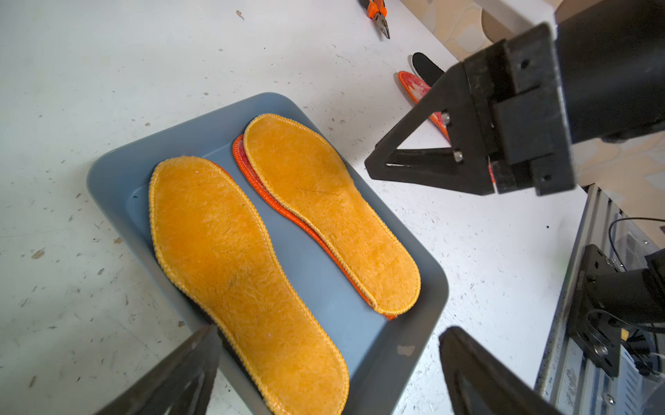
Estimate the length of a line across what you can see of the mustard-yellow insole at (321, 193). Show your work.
True size: about 23.7 cm
Endpoints: (254, 119), (416, 298)
Apparent size = sqrt((416 - 254)^2 + (298 - 119)^2) = 241 px
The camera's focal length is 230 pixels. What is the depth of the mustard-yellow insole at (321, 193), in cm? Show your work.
Distance from the camera = focal length * true size / apparent size = 230 * 23.7 / 241 = 22.6 cm
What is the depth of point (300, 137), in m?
0.250
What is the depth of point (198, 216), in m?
0.191
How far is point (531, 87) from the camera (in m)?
0.107
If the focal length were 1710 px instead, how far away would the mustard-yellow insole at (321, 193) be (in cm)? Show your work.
Distance from the camera = focal length * true size / apparent size = 1710 * 23.7 / 241 = 168.2 cm
